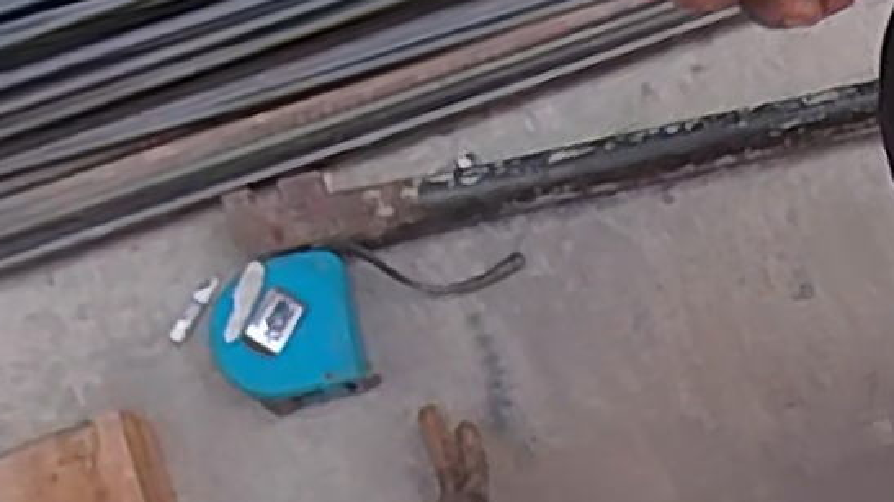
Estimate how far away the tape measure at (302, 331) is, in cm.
67.3
